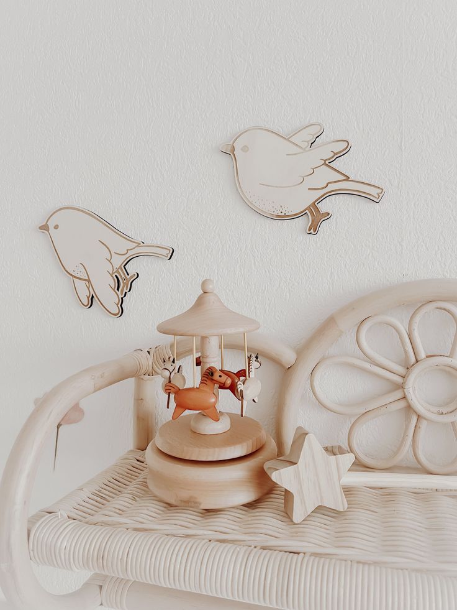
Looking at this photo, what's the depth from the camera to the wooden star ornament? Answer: Roughly 63.6 cm.
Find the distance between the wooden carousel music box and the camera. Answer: Roughly 67.0 cm.
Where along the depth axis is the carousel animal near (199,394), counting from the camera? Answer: Roughly 63.9 cm.
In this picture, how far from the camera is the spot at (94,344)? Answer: Roughly 85.5 cm.
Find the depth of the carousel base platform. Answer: Roughly 64.5 cm.
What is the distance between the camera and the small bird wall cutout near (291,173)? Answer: Roughly 76.5 cm.
